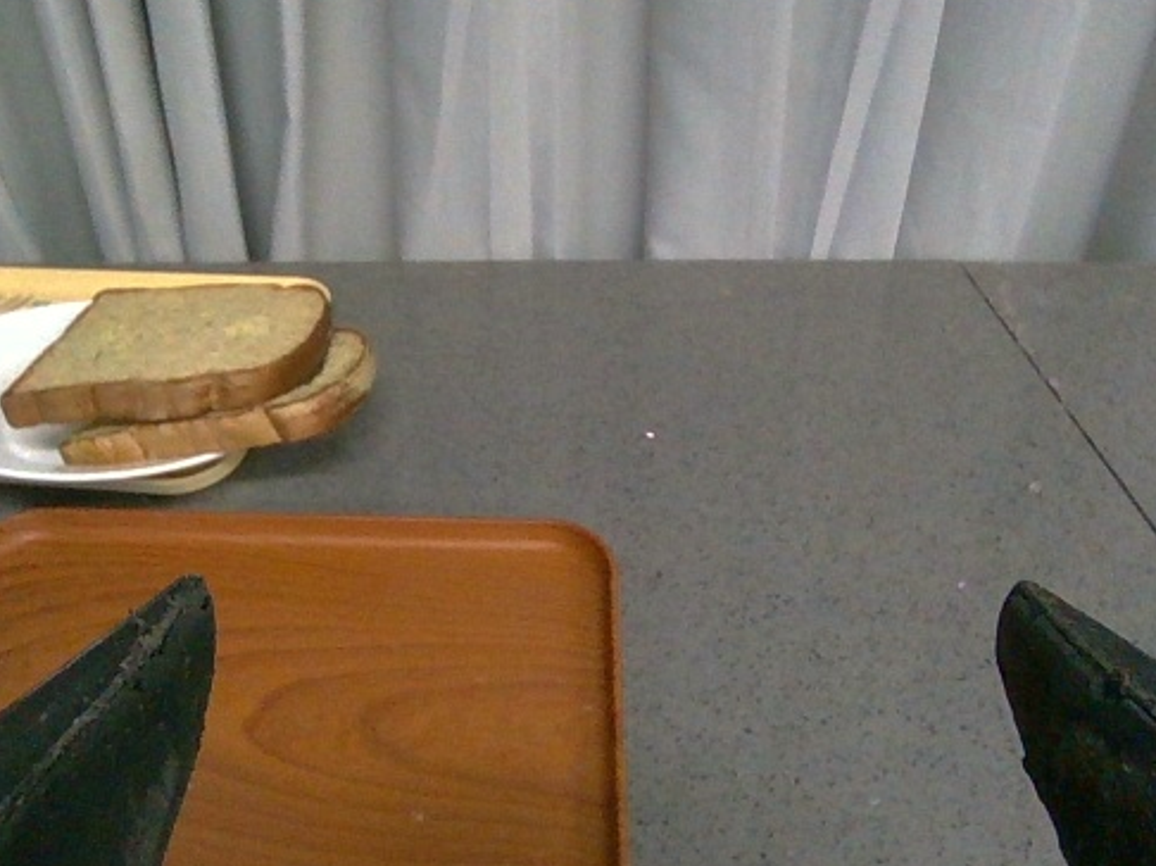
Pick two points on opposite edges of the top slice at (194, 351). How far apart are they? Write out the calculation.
Real size ≈ 14.8 cm
Edge pixels: (34, 360), (326, 344)
Apparent size = √((326 − 34)² + (360 − 344)²) = 292 px
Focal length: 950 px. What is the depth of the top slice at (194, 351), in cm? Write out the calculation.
Depth = focal length × real size ÷ apparent size = 950 × 14.8 ÷ 292 = 48.2 cm
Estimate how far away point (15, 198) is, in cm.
70.5
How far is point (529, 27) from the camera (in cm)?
60.9
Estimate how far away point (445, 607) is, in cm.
41.5
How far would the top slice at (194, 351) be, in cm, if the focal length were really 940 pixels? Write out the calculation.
Depth = focal length × real size ÷ apparent size = 940 × 14.8 ÷ 292 = 47.6 cm
